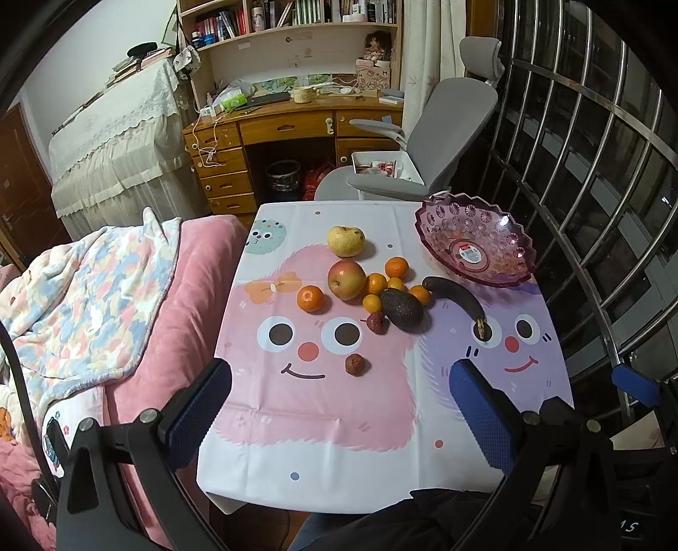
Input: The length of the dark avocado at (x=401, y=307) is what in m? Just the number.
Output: 0.08
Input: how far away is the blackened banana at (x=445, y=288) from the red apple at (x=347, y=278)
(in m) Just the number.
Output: 0.18
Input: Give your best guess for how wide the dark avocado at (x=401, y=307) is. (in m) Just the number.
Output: 0.06
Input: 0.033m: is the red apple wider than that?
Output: Yes
